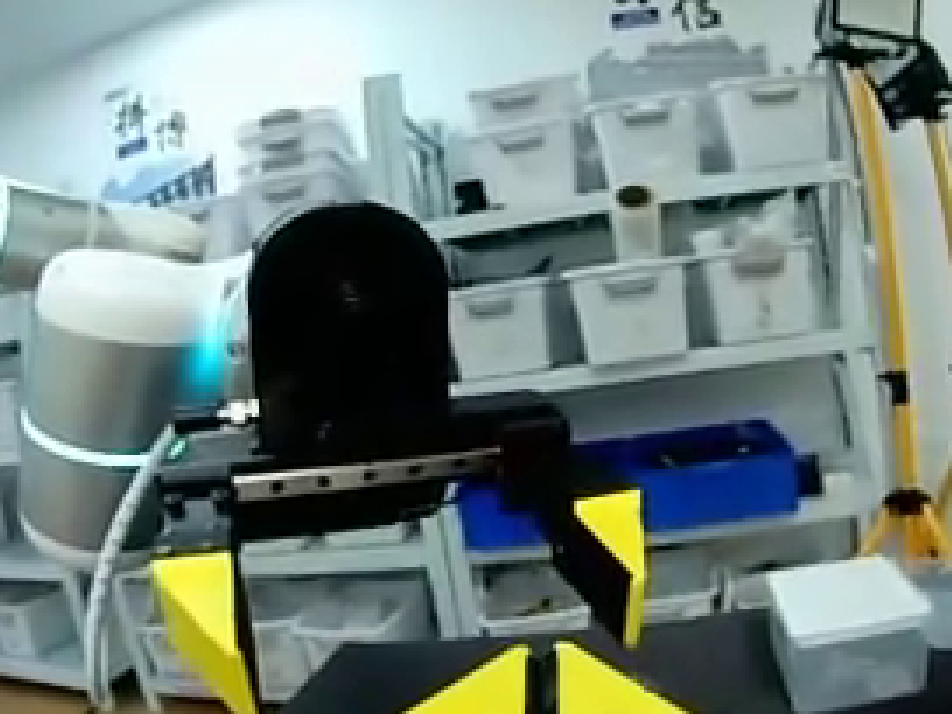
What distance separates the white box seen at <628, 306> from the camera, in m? approximately 1.72 m
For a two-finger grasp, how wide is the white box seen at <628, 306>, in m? approximately 0.25 m
